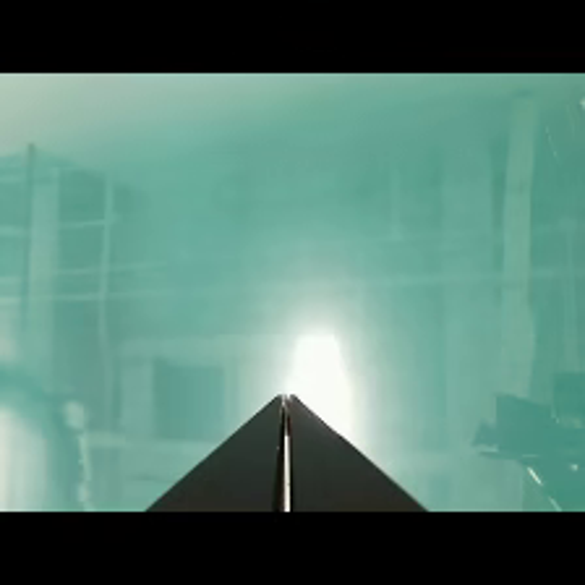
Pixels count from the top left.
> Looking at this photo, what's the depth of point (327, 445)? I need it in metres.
About 0.129 metres.
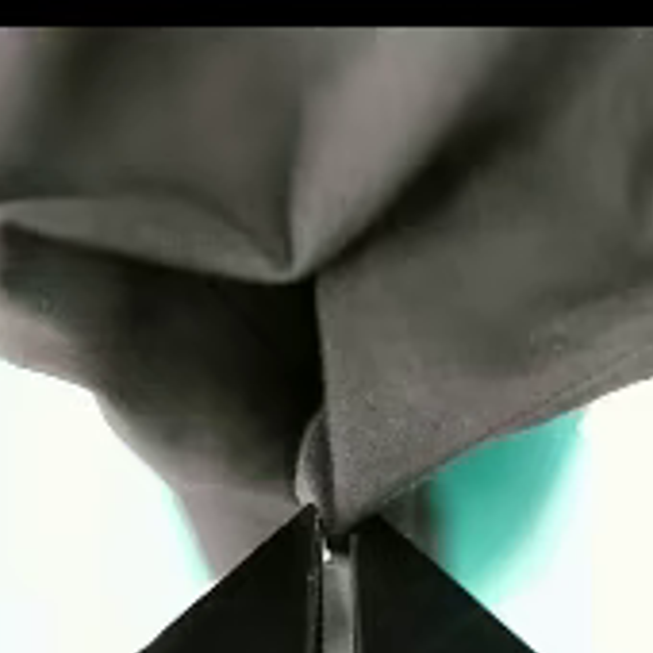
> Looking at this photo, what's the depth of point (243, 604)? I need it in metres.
About 0.117 metres.
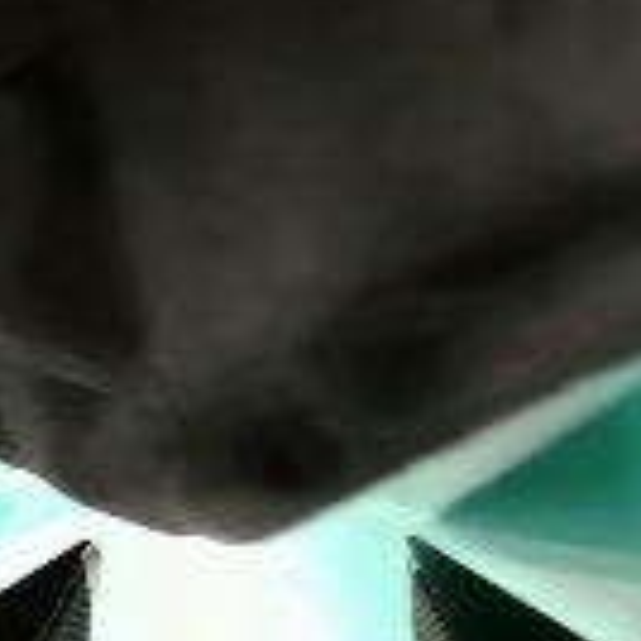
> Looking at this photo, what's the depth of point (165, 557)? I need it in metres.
About 0.225 metres.
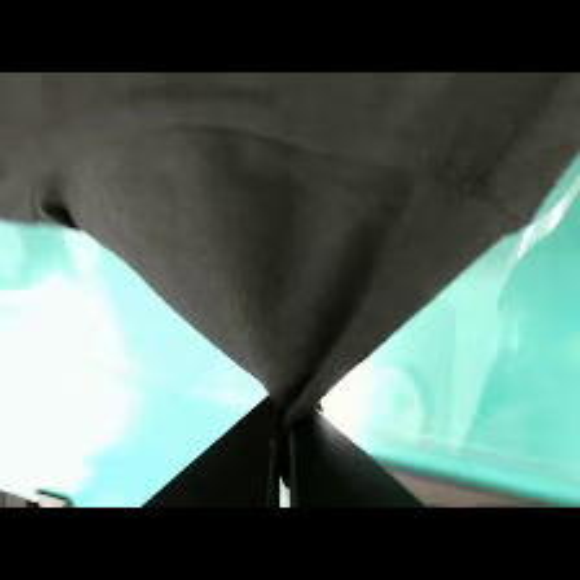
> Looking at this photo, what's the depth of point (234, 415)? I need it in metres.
About 0.364 metres.
